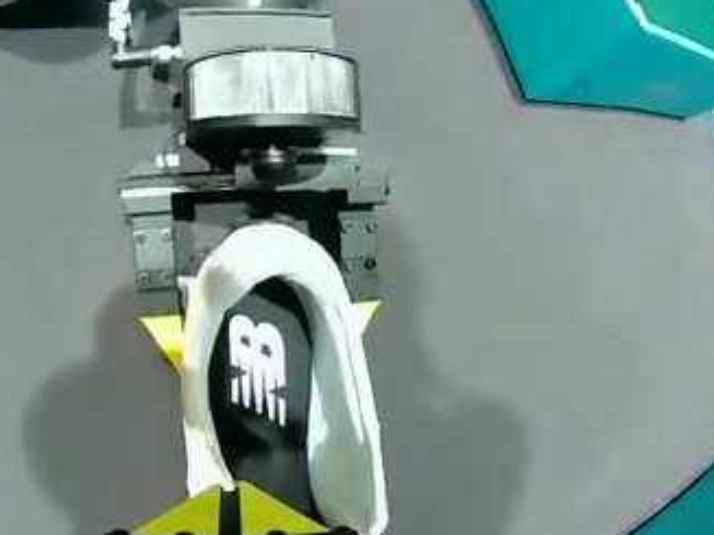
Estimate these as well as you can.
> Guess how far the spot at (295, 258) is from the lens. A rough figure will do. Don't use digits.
seventeen centimetres
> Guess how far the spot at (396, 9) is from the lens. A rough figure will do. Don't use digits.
thirty-three centimetres
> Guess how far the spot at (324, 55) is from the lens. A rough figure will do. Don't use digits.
fifteen centimetres
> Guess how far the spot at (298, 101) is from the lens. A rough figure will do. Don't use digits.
fourteen centimetres
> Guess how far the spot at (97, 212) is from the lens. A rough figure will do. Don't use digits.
twenty-five centimetres
